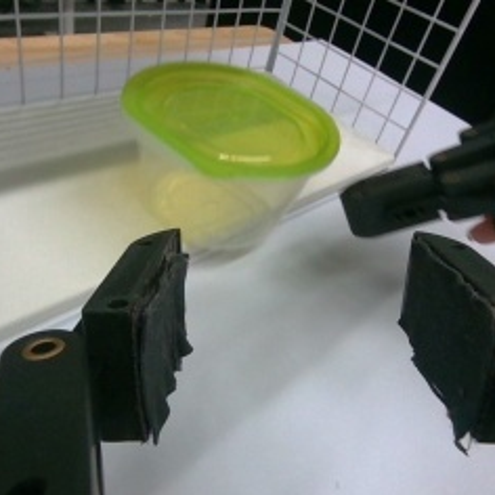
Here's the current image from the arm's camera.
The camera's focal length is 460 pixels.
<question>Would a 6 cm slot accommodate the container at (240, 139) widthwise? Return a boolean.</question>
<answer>false</answer>
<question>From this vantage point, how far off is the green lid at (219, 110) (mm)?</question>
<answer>Roughly 239 mm from the viewpoint.</answer>
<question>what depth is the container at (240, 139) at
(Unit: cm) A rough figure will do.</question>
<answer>Maybe 23 cm.</answer>
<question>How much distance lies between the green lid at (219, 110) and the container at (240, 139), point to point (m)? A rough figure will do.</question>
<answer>Approximately 0.02 m.</answer>
